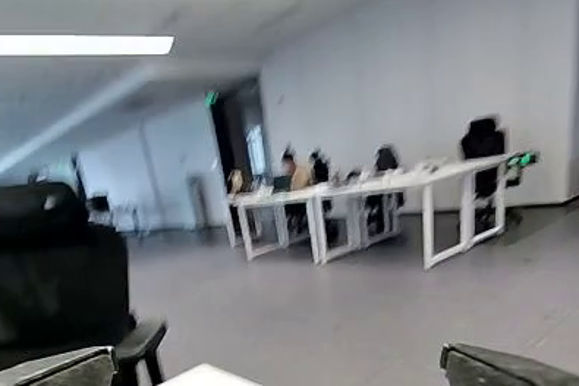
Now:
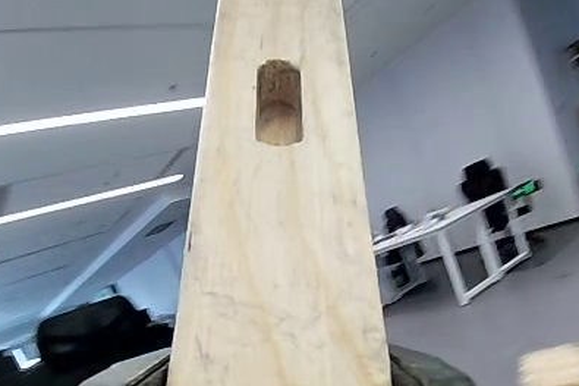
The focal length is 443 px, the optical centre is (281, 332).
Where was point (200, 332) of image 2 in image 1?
moved
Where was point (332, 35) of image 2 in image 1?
out of view
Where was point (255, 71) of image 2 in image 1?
out of view
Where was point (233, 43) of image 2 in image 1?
out of view
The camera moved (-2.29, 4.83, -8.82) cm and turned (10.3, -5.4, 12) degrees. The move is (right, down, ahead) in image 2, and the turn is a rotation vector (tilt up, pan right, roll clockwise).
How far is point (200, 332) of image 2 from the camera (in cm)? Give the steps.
Match in image 1: it moved, so can't triangulate
Depth ~ 8.0 cm
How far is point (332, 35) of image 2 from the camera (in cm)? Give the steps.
Match in image 1: out of view, so can't triangulate
Depth ~ 11.0 cm
